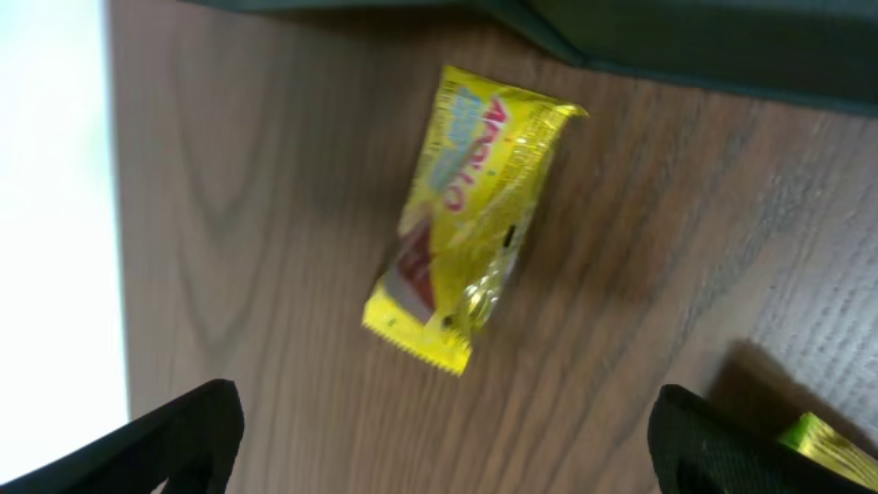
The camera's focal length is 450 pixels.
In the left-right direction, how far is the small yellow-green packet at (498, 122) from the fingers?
1.9 cm to the right
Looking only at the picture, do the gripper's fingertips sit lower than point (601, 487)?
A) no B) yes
A
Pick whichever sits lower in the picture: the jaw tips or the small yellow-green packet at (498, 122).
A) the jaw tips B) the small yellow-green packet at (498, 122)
A
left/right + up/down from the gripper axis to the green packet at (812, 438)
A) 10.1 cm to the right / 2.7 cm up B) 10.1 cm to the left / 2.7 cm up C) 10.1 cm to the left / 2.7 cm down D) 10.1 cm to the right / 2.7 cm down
D
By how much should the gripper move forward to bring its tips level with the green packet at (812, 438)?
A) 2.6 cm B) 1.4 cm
B
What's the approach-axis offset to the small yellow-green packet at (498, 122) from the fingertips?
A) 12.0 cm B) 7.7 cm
B
